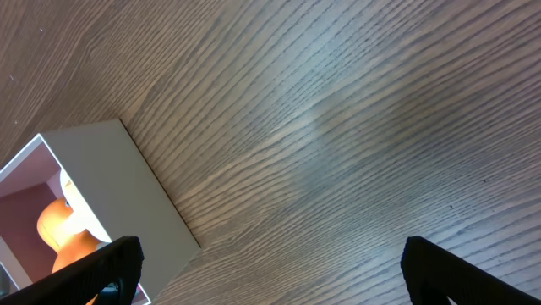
Q1. How far apart sideways are the gripper tips and the box seen at 89,152, and in what direction (centimeters)?
A1. From here, 18.2 centimeters to the left.

Q2. If the end effector travels 30 centimeters straight along where it's pointed, does it stop short of the box seen at 89,152? Return a boolean.
A2. False

